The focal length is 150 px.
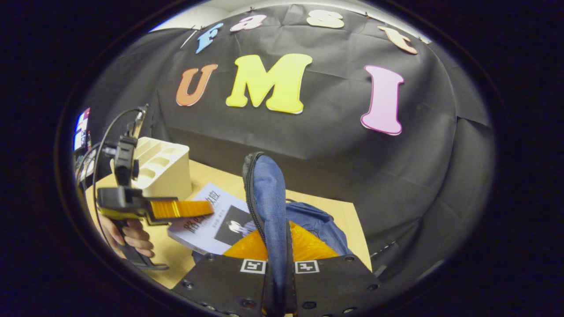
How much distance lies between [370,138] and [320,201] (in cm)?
33.9

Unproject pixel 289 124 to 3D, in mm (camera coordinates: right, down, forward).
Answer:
(39, -199, 511)

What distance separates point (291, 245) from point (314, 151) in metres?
0.450

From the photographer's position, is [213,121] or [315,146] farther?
[213,121]

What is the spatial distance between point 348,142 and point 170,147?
62.1 cm

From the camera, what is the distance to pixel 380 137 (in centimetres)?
40.0

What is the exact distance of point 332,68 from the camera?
0.381m

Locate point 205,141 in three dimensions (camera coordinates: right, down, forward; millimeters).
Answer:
(-378, -175, 662)

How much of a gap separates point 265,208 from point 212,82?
2.498 ft

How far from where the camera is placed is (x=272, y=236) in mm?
104

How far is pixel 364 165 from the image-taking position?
464mm

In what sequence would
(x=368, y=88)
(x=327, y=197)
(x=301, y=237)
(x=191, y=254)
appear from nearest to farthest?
1. (x=301, y=237)
2. (x=191, y=254)
3. (x=368, y=88)
4. (x=327, y=197)

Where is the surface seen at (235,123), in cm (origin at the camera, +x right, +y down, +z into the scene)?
(-18.7, -23.9, 58.4)

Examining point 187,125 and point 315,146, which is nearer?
point 315,146

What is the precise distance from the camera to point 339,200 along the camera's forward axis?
0.577 meters

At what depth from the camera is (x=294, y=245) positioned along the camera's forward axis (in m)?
0.100

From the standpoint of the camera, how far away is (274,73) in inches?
18.07

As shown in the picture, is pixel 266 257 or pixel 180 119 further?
pixel 180 119

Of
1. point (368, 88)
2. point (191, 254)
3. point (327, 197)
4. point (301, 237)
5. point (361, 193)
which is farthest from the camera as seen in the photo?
point (327, 197)

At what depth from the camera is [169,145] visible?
15.89 inches

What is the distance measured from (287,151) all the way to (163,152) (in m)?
0.452

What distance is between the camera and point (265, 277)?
0.188 ft

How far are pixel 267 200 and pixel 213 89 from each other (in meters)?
0.724
